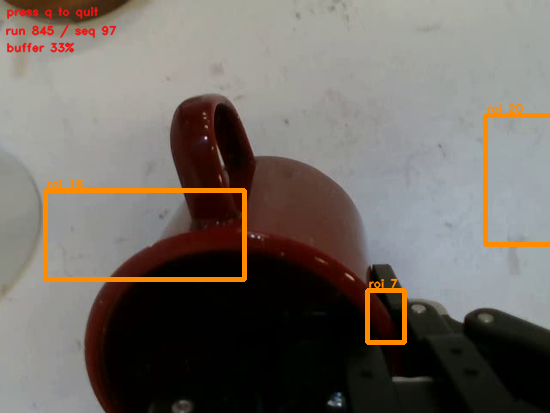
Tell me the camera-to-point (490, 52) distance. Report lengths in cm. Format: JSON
{"estimate_cm": 29.8}

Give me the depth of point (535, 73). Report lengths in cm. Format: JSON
{"estimate_cm": 29.0}

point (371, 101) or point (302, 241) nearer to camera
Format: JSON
{"estimate": "point (302, 241)"}

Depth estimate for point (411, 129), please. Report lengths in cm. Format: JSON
{"estimate_cm": 29.7}

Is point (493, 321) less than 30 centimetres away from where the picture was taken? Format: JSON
{"estimate": true}

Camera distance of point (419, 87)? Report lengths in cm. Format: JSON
{"estimate_cm": 30.2}

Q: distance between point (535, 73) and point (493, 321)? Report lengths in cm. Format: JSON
{"estimate_cm": 20.7}

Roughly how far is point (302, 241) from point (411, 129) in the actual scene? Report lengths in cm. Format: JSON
{"estimate_cm": 19.2}

